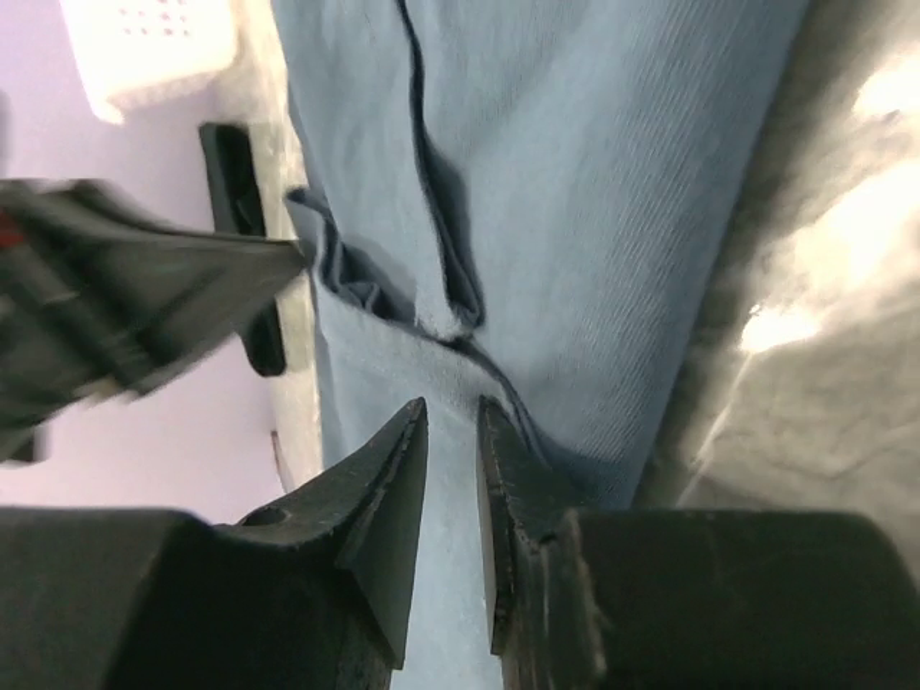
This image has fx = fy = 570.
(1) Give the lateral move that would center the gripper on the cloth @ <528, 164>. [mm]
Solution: 16 mm to the right.
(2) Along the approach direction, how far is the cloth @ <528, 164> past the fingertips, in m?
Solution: 0.016 m.
